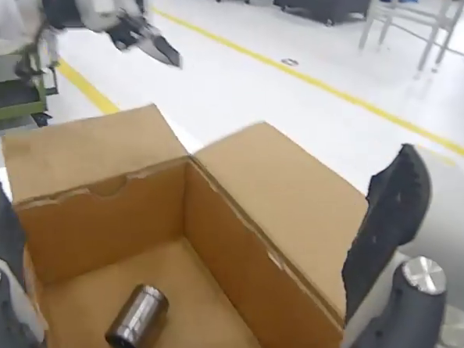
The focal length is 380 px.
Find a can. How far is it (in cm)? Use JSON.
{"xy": [137, 322], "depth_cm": 42.9}
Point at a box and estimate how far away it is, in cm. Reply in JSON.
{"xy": [91, 169], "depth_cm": 46.3}
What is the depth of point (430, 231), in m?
0.078
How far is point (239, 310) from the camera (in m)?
0.470
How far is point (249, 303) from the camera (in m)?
0.439
